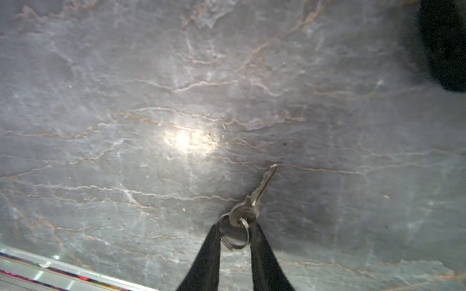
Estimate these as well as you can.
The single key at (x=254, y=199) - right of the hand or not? Yes
